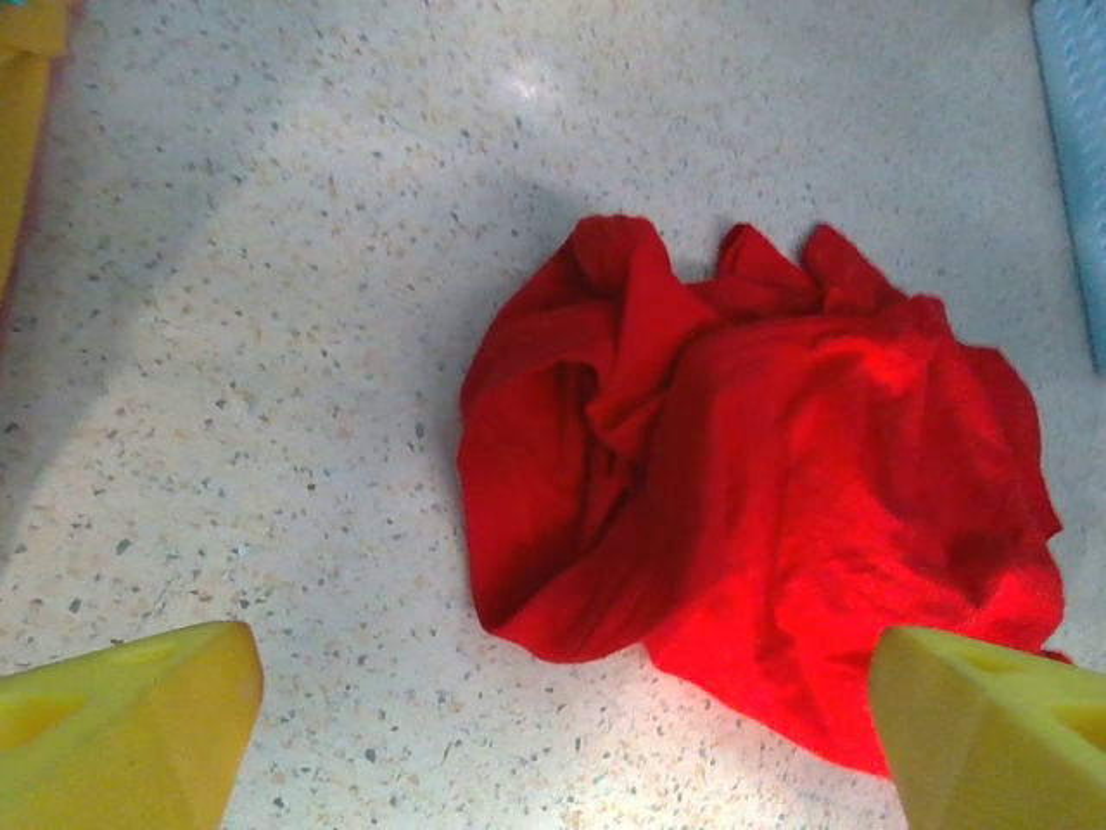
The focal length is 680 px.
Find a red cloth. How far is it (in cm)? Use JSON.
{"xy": [743, 471], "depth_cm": 23.4}
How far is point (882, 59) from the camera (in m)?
0.42
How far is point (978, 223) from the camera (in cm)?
42.8
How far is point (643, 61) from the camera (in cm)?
32.5
